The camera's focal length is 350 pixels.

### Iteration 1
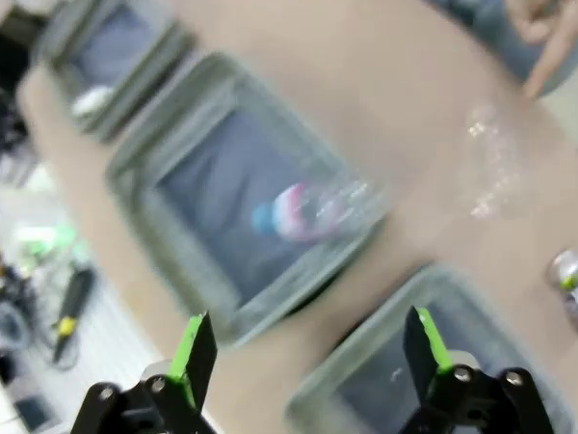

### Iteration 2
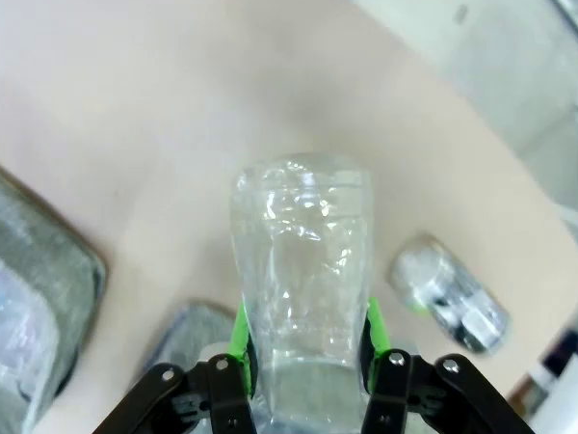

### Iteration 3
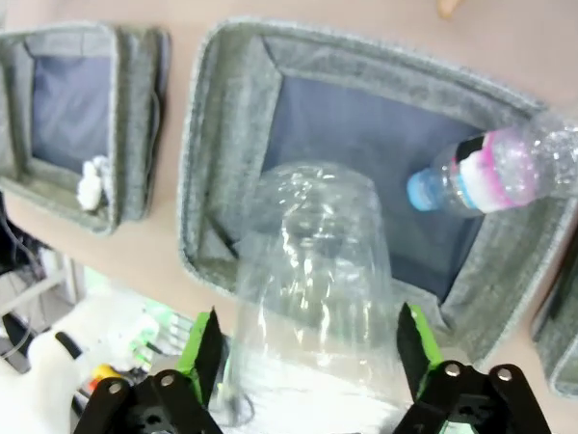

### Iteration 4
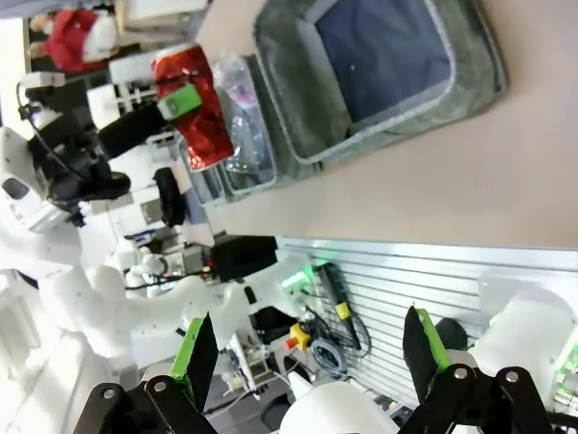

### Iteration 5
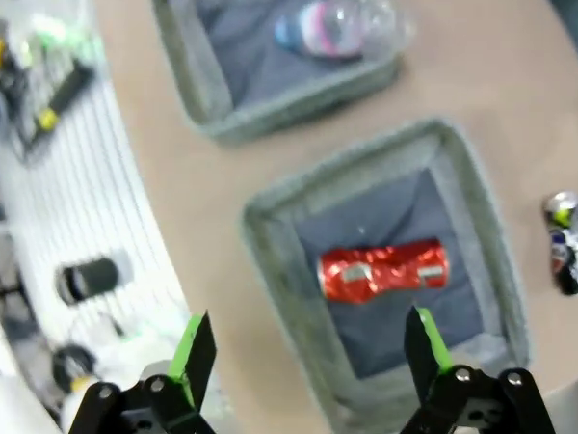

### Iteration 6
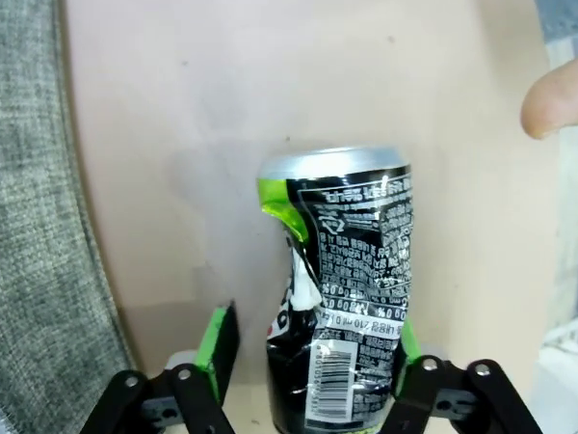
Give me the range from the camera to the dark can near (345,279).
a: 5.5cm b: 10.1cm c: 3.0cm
b: 10.1cm
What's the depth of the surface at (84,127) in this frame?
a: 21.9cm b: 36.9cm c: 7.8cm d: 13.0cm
d: 13.0cm
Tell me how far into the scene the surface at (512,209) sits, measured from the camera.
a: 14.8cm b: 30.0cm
a: 14.8cm
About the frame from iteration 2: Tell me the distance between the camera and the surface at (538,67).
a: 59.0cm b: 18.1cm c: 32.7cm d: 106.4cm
d: 106.4cm
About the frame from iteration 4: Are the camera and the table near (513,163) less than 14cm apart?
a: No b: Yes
a: No
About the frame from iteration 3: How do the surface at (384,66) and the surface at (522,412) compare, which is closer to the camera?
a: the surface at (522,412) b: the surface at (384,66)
a: the surface at (522,412)
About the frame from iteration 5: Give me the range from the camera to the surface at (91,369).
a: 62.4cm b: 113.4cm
a: 62.4cm
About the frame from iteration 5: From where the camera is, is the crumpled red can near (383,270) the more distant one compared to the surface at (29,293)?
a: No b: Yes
a: No
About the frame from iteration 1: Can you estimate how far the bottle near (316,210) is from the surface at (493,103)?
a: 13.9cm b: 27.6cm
b: 27.6cm
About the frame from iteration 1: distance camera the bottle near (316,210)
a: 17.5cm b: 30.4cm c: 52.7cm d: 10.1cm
b: 30.4cm
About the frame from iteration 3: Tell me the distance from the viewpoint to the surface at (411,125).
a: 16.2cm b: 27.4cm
b: 27.4cm
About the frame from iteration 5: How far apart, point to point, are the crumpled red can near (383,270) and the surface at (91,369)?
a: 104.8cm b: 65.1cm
b: 65.1cm
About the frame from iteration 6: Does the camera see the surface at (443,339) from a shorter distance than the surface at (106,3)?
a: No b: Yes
a: No
